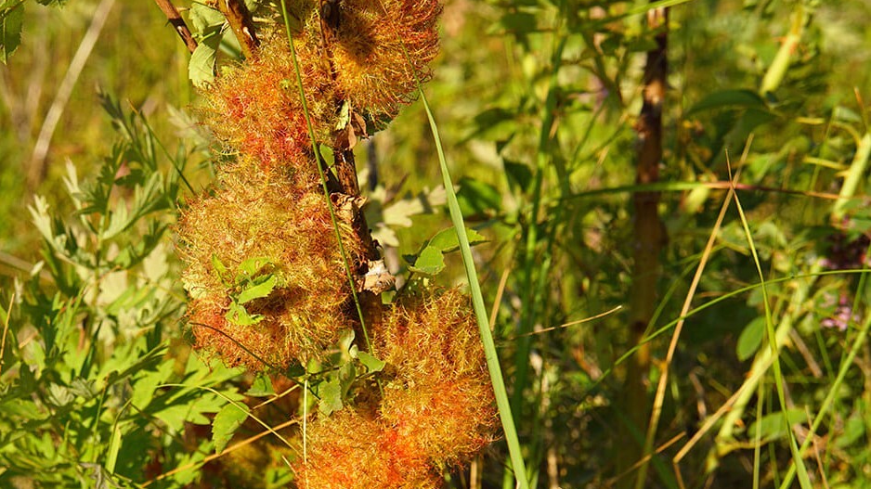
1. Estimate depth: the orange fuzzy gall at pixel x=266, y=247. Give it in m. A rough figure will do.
0.32 m.
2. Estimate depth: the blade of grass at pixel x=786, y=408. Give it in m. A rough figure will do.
0.38 m.
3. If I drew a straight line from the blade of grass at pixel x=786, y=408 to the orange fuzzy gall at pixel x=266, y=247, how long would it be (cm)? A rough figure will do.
16 cm.
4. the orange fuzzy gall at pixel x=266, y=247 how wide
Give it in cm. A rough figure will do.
4 cm.
